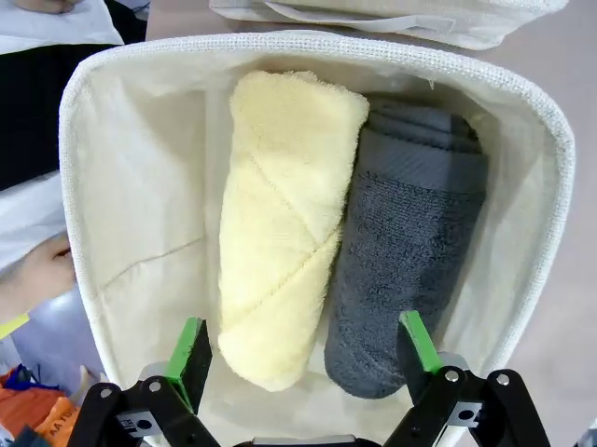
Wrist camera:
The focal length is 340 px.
Query: Is the point at [251, 238] further away from the camera than the dark grey towel at [410, 234]? Write 1 for yes and 0 for no.
Result: 1
Query: Along the viewing direction, how far away is the pale yellow towel at [281, 224]?
Result: It's about 0.20 m away.
Query: Need depth of the point at [266, 176] from the camera.
Result: About 0.19 m.
Query: Need depth of the point at [138, 336] from the camera.
Result: Estimated at 0.21 m.
Query: Estimate depth: the point at [139, 192].
Result: 0.19 m, roughly.
Query: Let me know the depth of the point at [534, 169].
Result: It's roughly 0.11 m from the lens.
Query: What is the direct line distance between the point at [251, 238] and the dark grey towel at [410, 234]?
Result: roughly 0.09 m
Query: Depth to the point at [583, 247], please.
Result: It's 0.22 m away.
